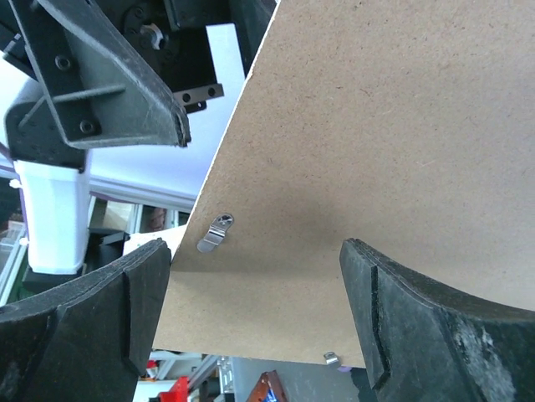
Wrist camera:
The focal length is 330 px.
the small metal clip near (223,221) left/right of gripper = left
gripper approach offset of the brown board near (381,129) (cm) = 2.2
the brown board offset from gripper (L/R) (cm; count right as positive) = 5.0
